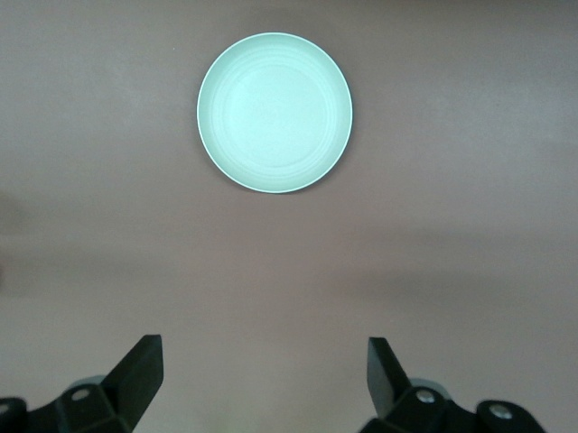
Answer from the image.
distance camera to the spot at pixel (358, 245):
0.569 metres
the spot at pixel (452, 154) minus the spot at pixel (65, 418) depth:
0.444 metres
range the spot at pixel (301, 34) to the green plate near (275, 112):
0.117 metres
camera-to-spot at pixel (338, 330) distance:
0.596 metres
distance from camera to the green plate near (275, 112):
0.530 metres
